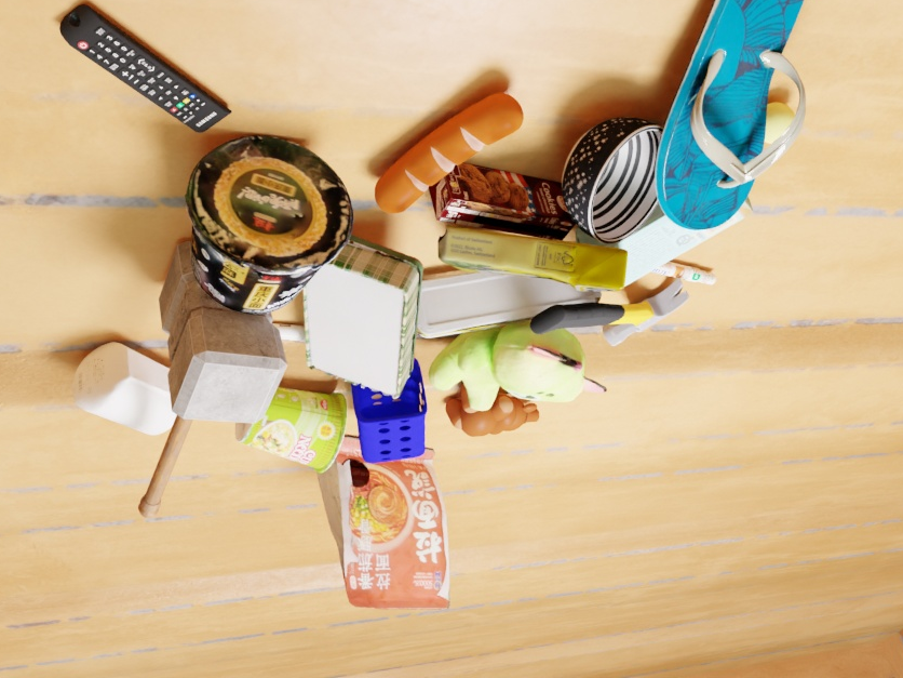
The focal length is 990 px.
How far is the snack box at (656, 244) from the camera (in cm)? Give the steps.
Opposite edges: (564, 238), (748, 207)
Real size ≈ 19.7 cm
Apparent size = √((748 - 564)² + (238 - 207)²) = 187 px
Distance from the camera = focal length · real size / apparent size = 990 · 19.7 / 187 = 104.3 cm
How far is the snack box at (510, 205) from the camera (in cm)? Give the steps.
Opposite edges: (430, 194), (569, 215)
Real size ≈ 13.7 cm
Apparent size = √((569 - 430)² + (215 - 194)²) = 141 px
Distance from the camera = focal length · real size / apparent size = 990 · 13.7 / 141 = 96.2 cm
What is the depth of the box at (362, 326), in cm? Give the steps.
Opposite edges: (360, 238), (360, 385)
Real size ≈ 15.2 cm
Apparent size = 385 - 238 = 147 px
Distance from the camera = focal length · real size / apparent size = 990 · 15.2 / 147 = 102.4 cm
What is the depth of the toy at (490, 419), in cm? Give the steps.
Opposite edges: (444, 407), (539, 418)
Real size ≈ 12.6 cm
Apparent size = √((539 - 444)² + (418 - 407)²) = 96 px
Distance from the camera = focal length · real size / apparent size = 990 · 12.6 / 96 = 129.9 cm
